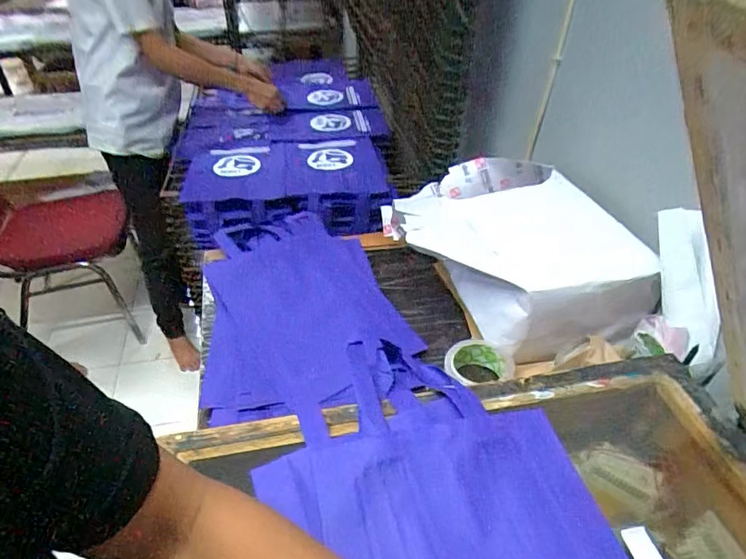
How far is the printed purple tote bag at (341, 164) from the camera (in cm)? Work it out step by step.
Edges: (285, 168), (387, 168)
Physical size ≈ 26.7 cm
Size in the image = 387 - 285 = 102 px
Focal length ≈ 480 px
Distance = focal length * physical size / size in the image = 480 * 26.7 / 102 = 125.6 cm
